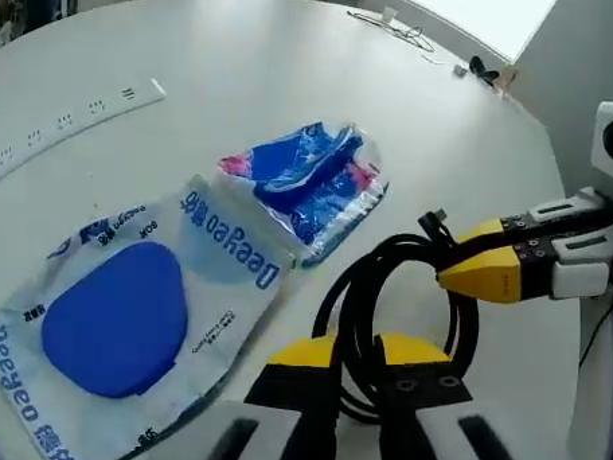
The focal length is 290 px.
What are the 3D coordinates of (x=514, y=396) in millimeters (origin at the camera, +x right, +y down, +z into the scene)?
(169, 152, 164)

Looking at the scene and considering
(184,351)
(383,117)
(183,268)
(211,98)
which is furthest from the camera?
(383,117)

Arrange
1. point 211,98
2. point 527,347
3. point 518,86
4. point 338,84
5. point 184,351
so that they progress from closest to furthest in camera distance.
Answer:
point 184,351 < point 527,347 < point 211,98 < point 338,84 < point 518,86

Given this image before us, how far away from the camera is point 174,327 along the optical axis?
0.137 m

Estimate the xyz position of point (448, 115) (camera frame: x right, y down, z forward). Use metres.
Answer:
(0.276, -0.229, 0.477)

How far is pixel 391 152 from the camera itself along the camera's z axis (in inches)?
12.60

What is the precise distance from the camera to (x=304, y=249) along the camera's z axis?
0.628ft

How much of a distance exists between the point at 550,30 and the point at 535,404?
2148 millimetres

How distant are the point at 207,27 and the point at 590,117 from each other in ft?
7.221

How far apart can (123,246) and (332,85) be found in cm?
36.0

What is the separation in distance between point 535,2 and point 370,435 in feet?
7.687

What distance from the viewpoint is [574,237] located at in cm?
10.0

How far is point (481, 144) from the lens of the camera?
44.8 centimetres

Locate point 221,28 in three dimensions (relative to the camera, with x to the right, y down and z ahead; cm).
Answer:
(-18.6, -37.6, 42.9)

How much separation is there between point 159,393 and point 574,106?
89.51 inches

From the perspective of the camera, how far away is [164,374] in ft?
0.406

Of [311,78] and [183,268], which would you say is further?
[311,78]

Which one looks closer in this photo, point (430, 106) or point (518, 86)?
point (430, 106)

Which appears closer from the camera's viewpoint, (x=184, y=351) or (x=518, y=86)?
(x=184, y=351)

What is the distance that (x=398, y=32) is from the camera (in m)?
0.959

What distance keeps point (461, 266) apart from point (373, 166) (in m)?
0.161

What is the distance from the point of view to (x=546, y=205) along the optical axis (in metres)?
0.141

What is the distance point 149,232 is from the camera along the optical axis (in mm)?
168
